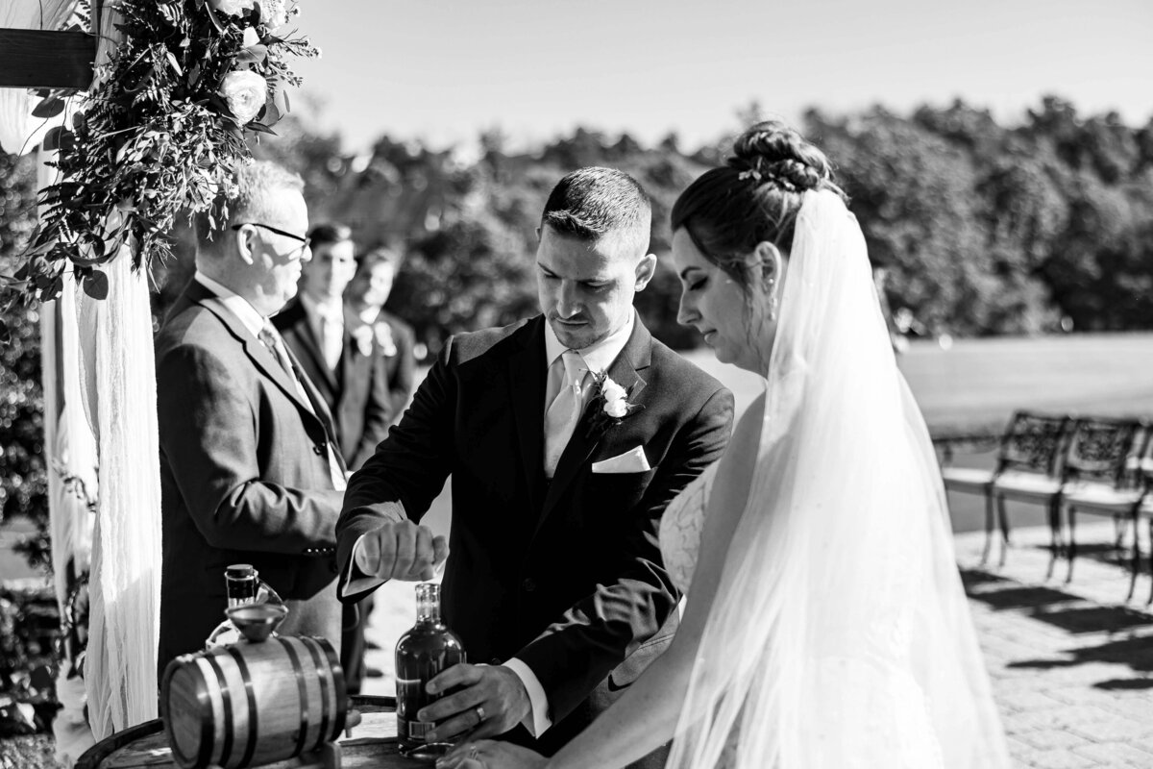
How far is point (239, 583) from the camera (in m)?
2.277
